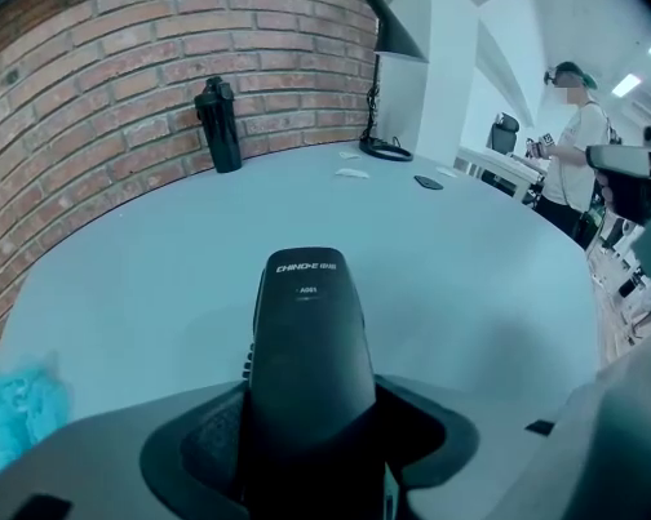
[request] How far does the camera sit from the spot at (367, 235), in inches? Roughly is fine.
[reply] 9 inches
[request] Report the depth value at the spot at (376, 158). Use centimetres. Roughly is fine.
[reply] 52 centimetres
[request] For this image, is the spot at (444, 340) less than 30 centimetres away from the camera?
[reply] yes
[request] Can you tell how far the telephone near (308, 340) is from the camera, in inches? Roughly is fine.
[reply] 4 inches
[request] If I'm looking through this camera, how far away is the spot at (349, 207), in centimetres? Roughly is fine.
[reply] 29 centimetres
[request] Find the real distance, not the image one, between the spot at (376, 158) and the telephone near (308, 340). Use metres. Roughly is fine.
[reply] 0.56 metres
